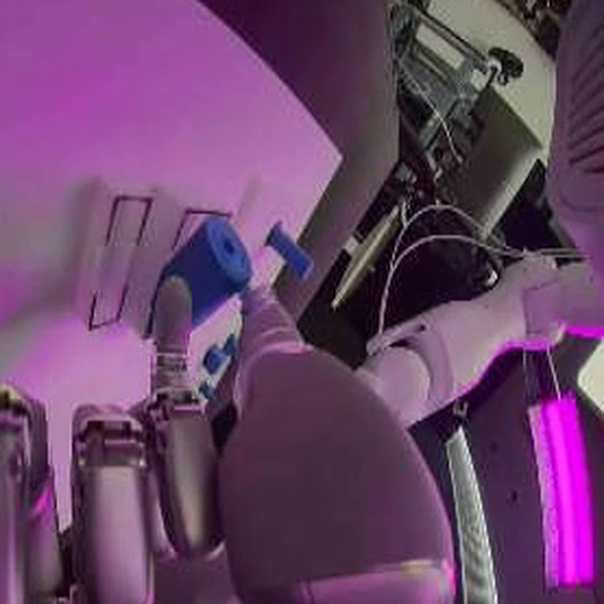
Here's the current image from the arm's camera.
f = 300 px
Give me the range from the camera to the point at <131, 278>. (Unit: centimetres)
Approx. 12.0 centimetres.
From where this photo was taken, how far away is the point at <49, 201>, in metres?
Approx. 0.076 metres.
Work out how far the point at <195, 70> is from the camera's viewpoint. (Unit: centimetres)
Approx. 10.7 centimetres.
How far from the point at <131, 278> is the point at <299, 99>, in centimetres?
Approx. 14.6 centimetres.
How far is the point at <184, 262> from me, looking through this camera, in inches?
Approx. 4.9 inches.
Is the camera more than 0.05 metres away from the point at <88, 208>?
Yes.
